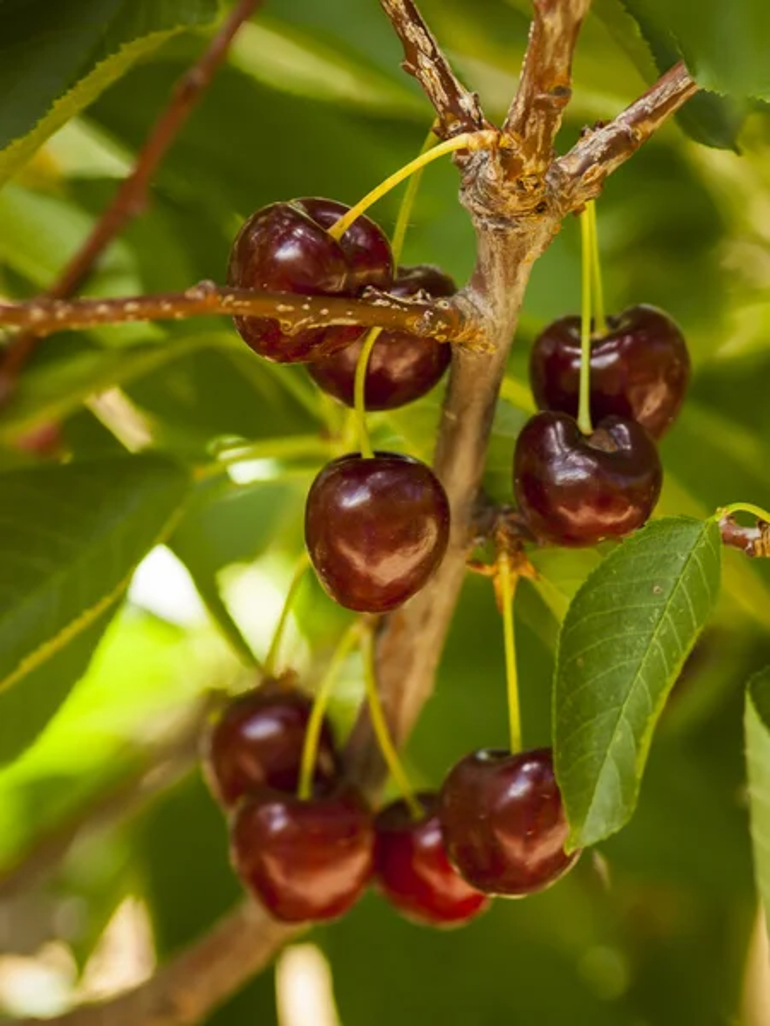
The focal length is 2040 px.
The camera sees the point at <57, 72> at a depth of 13.6 in.
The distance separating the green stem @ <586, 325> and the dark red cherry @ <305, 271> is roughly 2.6 in.
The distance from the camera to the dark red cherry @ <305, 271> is 11.4 in.
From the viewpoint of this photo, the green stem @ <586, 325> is 13.3 in away.
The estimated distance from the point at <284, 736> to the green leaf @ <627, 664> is 4.1 in.
